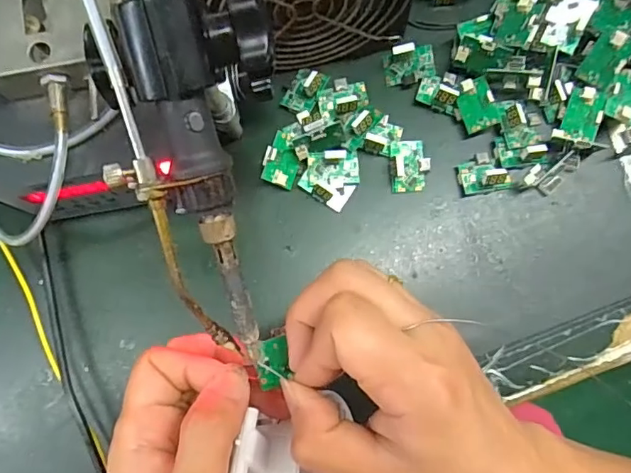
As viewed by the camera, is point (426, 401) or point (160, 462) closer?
point (426, 401)

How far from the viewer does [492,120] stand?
30.9cm

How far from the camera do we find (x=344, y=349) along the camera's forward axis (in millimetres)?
178

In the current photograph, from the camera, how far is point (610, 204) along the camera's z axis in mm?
317

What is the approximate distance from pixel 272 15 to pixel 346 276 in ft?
0.510

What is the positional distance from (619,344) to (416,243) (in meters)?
0.130

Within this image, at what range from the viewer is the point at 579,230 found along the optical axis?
0.316 metres

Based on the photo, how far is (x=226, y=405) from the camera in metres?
0.198

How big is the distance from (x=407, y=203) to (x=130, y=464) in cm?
21.1

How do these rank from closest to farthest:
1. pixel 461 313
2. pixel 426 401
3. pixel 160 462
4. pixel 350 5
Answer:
pixel 426 401
pixel 160 462
pixel 350 5
pixel 461 313

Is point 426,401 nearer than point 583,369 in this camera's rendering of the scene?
Yes

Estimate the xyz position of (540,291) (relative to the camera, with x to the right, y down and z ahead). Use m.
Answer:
(0.133, 0.032, 0.308)

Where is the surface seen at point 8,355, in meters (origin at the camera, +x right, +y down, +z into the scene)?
(-0.186, 0.072, 0.315)

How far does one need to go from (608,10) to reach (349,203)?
18.3 cm

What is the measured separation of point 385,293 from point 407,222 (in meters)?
0.134

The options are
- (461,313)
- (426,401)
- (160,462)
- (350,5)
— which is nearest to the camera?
(426,401)

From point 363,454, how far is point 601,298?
0.199 metres

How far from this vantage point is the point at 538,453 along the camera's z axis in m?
0.207

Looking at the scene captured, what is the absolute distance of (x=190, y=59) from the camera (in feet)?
0.555

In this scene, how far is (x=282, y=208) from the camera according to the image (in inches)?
12.59

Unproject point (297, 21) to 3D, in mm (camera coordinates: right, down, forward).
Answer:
(-10, -115, 282)

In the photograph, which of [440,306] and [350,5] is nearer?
[350,5]

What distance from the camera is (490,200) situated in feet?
1.051
